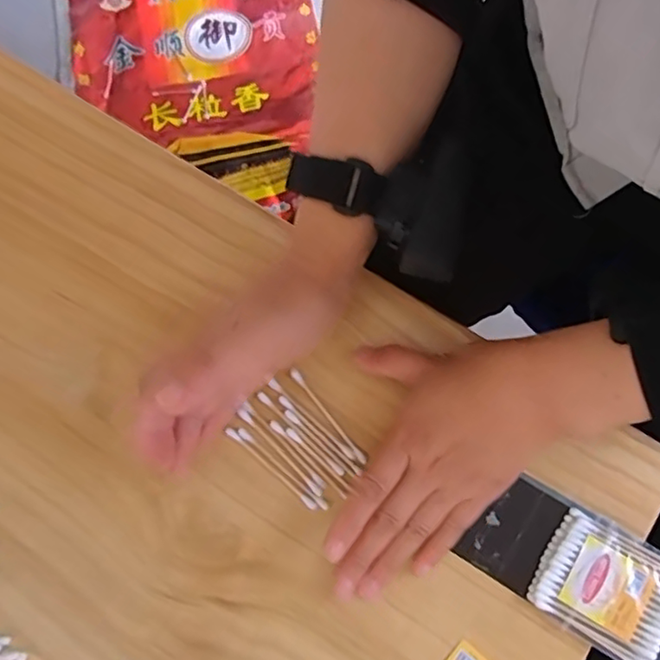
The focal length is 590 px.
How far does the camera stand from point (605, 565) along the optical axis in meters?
0.309

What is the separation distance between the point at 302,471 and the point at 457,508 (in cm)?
9.4

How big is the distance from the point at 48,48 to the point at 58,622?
1.109 metres

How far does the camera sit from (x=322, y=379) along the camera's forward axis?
36.3cm

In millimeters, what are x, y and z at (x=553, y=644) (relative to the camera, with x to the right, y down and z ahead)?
(126, 177, 313)

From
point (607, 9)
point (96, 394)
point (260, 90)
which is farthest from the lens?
point (260, 90)

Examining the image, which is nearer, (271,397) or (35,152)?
(271,397)

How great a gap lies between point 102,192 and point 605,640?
41.7 centimetres

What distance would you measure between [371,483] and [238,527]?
88 millimetres

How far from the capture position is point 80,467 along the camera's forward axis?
0.376m

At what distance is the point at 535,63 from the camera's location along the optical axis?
32.2cm

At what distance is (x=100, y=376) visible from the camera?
38.9 centimetres

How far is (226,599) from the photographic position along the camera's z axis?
13.66 inches

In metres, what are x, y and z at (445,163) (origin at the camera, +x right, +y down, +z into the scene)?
(0.062, -0.086, 0.299)

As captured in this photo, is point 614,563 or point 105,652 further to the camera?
point 105,652

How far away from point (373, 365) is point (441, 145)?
0.129 meters

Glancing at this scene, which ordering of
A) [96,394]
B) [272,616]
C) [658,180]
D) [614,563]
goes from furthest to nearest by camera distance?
[96,394]
[272,616]
[614,563]
[658,180]

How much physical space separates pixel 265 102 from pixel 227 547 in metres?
0.838

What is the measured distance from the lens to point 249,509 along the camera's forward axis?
354 millimetres

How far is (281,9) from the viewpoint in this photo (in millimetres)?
1053

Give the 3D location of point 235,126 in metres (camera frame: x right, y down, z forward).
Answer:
(-0.147, -0.335, 1.005)

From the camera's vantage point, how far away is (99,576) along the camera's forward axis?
359mm

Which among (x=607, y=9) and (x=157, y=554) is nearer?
(x=607, y=9)
